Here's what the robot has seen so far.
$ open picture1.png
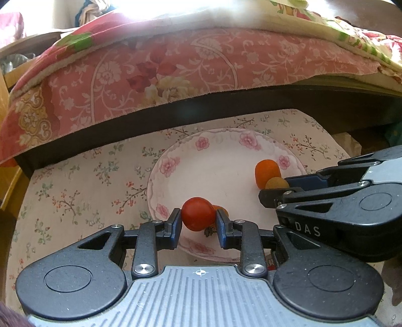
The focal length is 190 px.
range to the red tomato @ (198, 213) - 141 millimetres
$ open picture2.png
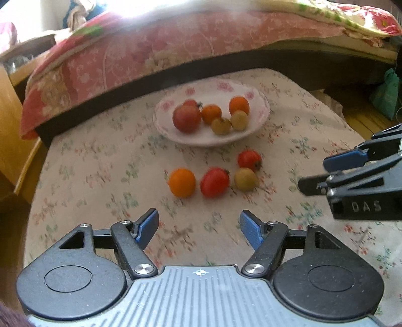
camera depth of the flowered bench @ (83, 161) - 284 millimetres
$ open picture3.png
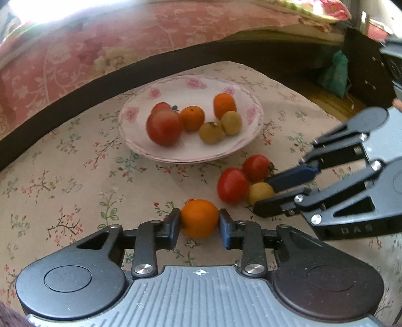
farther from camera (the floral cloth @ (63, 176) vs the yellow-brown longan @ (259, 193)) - the floral cloth
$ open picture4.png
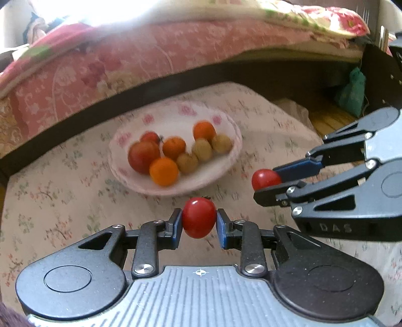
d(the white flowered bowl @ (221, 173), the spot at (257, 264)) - 143 millimetres
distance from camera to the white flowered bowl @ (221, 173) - 203 millimetres
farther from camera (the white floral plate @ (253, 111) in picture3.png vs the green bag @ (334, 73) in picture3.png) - the green bag
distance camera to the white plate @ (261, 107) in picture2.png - 269 millimetres
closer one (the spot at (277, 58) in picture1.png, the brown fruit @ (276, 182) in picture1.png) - the brown fruit @ (276, 182) in picture1.png
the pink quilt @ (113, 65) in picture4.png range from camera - 283 millimetres
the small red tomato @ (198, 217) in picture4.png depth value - 132 millimetres
